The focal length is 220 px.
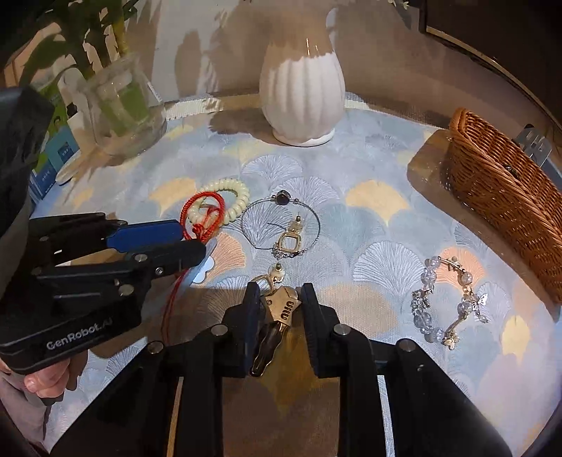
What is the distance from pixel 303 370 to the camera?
0.10m

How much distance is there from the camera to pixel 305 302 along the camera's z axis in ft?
0.34

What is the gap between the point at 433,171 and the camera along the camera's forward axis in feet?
0.63

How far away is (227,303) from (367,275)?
0.09 m

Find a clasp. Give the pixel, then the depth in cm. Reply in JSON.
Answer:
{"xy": [281, 309], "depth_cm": 11.6}

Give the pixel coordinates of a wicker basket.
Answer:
[509,196]

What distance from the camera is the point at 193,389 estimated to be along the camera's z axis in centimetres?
4.8

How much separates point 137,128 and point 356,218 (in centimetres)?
33.0

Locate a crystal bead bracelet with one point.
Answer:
(448, 302)

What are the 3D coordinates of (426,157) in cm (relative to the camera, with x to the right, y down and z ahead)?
(17.6, -9.2, 20.6)

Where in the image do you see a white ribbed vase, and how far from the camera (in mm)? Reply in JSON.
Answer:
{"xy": [301, 95], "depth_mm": 168}

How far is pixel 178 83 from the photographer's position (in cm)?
29.0

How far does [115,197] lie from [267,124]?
0.22m

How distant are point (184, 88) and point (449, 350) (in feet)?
1.60

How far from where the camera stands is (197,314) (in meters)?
0.12

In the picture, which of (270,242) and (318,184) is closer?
(270,242)

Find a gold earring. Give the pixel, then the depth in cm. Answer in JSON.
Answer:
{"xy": [281, 241], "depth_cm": 15.3}

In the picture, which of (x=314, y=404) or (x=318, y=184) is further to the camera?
(x=318, y=184)

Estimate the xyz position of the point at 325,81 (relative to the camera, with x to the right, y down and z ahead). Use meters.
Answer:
(0.041, -0.140, 0.159)

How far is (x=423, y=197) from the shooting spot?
17.0 centimetres

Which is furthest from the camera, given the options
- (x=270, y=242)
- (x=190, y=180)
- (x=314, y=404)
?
(x=190, y=180)

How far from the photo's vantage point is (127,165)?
0.822ft
